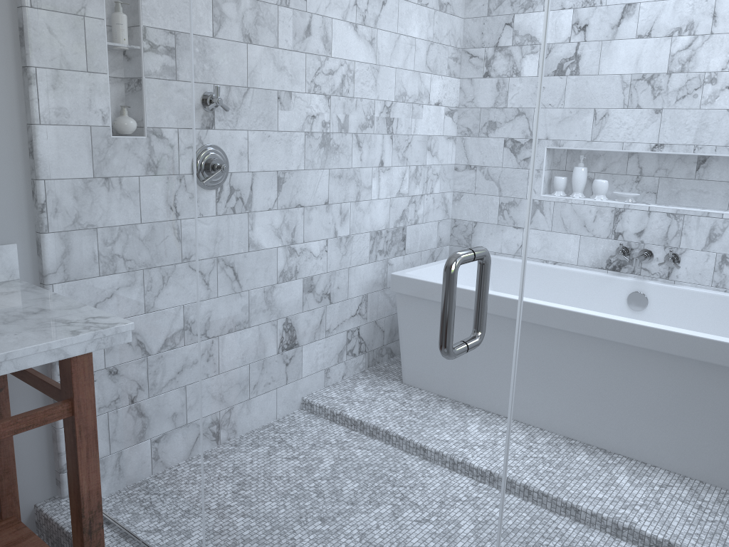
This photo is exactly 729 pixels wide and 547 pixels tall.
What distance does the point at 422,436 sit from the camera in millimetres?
3557

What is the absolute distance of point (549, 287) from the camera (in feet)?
15.2

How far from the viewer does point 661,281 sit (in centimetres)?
448

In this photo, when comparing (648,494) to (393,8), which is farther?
(393,8)

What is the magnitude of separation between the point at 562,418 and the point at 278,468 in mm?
1680

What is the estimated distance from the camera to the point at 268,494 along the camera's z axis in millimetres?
3255

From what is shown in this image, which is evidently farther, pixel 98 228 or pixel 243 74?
pixel 243 74

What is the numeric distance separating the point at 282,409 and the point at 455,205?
2234 mm

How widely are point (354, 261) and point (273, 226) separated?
24.5 inches

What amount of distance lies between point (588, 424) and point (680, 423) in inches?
19.8

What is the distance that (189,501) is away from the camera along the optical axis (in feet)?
11.3

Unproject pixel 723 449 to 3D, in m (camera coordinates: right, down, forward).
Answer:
(2.01, 0.99, 3.53)

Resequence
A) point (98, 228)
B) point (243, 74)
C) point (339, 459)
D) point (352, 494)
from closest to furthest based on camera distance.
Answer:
point (352, 494)
point (339, 459)
point (98, 228)
point (243, 74)

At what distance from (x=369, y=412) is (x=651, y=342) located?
68.2 inches

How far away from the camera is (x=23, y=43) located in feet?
5.94

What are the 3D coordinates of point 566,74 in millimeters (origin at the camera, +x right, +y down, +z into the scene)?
(1598, -1576, 4999)

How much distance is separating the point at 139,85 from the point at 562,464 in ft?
11.8

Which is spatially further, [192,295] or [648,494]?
[192,295]

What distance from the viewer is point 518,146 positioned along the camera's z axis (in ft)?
16.5

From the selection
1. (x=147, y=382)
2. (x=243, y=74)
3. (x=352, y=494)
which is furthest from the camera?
(x=243, y=74)

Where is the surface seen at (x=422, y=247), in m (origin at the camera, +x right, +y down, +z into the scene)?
(0.44, -0.20, 4.83)

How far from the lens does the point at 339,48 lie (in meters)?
4.72

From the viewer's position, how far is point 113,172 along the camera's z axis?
4.14 m
